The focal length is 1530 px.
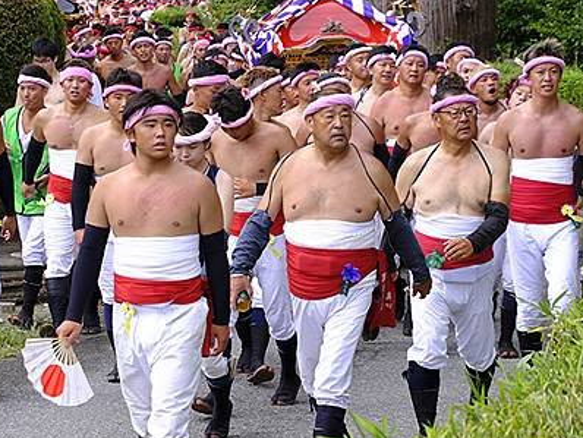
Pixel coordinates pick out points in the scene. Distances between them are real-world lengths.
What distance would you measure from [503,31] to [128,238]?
1815 cm

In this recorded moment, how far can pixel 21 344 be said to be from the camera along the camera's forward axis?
10751mm

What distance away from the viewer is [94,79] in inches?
448

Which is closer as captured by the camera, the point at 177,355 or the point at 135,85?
the point at 177,355

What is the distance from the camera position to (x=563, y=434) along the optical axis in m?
4.52

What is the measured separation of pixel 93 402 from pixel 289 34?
9528mm

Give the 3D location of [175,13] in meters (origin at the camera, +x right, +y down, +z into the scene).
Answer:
(-3.58, -6.31, 47.29)

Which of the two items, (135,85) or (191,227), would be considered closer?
(191,227)

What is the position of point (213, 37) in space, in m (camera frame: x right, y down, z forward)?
(-1.14, -2.65, 22.41)

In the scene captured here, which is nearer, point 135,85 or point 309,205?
point 309,205

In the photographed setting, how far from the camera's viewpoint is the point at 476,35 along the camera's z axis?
19086 mm

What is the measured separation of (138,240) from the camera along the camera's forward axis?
6660 millimetres

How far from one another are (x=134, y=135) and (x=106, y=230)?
0.44 meters

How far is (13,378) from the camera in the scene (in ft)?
32.1

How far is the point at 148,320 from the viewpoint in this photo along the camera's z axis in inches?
261

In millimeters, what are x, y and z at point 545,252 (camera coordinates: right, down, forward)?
(1585, 210, 9539)

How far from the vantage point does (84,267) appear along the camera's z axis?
22.3ft

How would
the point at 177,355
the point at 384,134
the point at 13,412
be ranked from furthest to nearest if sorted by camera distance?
the point at 384,134 > the point at 13,412 > the point at 177,355

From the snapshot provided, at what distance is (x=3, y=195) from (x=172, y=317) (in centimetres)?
347

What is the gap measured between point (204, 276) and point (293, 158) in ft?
3.61

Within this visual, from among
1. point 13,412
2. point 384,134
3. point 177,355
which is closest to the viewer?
point 177,355

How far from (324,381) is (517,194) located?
9.40 feet

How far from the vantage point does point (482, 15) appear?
62.6 feet
